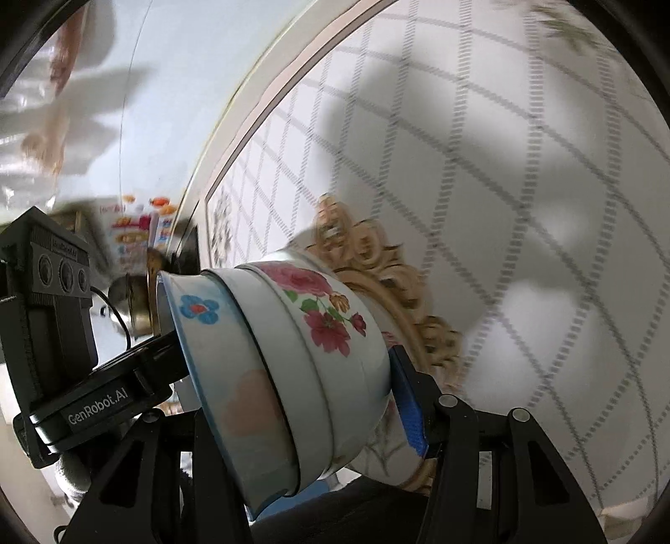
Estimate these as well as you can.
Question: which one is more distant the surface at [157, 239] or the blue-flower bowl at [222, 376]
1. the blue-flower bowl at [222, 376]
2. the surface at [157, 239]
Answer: 2.

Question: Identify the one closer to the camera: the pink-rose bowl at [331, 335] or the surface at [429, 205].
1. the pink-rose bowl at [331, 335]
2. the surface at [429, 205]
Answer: 1.

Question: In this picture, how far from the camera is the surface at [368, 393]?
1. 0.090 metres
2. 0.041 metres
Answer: 1.

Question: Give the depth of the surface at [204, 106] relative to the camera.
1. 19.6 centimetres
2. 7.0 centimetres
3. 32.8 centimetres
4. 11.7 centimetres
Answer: 3.

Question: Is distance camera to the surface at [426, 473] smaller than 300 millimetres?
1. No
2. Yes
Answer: 2.

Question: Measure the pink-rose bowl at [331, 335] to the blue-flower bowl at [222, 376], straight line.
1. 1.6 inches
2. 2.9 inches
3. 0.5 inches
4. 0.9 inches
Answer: 1.

